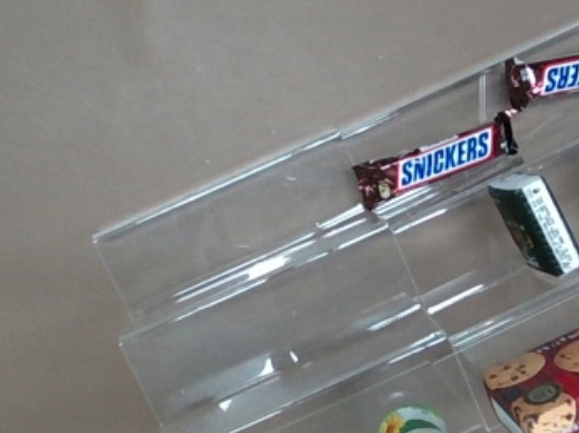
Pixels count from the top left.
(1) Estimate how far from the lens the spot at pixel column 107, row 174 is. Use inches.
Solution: 22.5 in.
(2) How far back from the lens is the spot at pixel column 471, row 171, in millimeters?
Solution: 558 mm.
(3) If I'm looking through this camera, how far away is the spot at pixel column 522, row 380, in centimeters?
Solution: 44.6 cm.
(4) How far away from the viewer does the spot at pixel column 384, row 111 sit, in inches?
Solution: 22.5 in.
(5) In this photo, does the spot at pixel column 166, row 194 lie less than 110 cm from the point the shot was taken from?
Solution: Yes.
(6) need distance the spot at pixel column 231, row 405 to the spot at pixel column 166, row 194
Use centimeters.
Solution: 18.9 cm.
